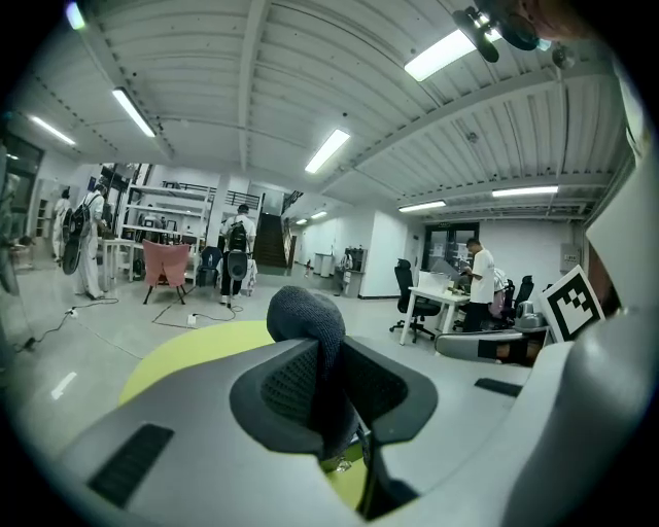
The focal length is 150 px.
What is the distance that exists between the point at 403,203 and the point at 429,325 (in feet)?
11.111

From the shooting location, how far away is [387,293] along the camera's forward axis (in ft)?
14.318

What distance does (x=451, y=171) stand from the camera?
7.571 feet

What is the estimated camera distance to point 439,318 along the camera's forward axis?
2.373 metres

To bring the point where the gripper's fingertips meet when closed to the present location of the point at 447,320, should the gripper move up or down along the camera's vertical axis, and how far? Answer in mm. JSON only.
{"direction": "down", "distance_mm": 590}

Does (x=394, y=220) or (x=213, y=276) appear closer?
(x=213, y=276)

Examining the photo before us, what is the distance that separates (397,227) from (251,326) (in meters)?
4.803

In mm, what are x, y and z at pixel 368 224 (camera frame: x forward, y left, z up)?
(4212, -1134, 990)

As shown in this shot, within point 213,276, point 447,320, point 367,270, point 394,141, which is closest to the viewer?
point 447,320

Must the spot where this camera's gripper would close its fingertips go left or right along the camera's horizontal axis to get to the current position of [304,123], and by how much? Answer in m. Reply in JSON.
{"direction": "left", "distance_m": 0.355}

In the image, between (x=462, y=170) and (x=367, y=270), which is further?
(x=367, y=270)

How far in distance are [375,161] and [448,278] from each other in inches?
95.24

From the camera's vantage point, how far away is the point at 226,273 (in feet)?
7.607

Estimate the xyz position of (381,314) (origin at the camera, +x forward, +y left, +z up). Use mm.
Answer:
(2962, -1091, -1092)

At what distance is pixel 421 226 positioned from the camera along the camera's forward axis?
504.3cm

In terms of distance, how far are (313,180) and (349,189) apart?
3.333 ft

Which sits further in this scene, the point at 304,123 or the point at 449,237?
the point at 449,237

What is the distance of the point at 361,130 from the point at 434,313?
2.925 meters

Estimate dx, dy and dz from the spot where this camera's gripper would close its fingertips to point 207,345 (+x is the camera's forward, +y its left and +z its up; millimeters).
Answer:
(215, 326, -173)

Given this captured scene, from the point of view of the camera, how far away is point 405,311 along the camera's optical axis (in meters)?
2.160

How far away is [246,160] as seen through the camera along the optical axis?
2858 mm

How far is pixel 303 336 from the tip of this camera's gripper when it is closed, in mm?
28

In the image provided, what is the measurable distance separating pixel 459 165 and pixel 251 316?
13.970 feet

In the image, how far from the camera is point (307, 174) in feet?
11.670

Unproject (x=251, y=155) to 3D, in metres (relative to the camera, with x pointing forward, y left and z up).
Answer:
(2.856, 1.651, 2.292)

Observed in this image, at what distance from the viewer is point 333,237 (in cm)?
552.1

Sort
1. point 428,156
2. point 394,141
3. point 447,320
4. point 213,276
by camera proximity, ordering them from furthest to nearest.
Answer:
point 213,276 > point 428,156 > point 394,141 > point 447,320
